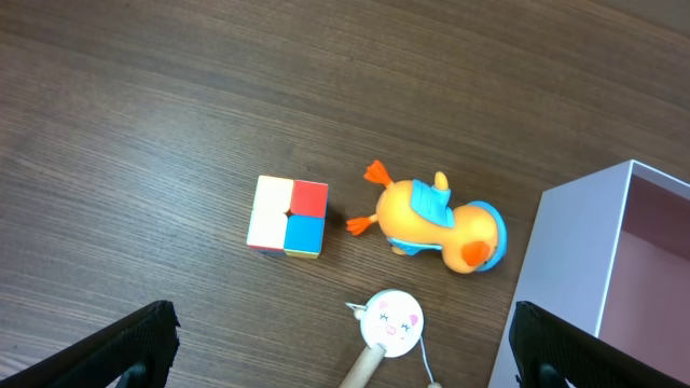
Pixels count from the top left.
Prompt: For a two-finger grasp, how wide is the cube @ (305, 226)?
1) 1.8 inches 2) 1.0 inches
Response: 2

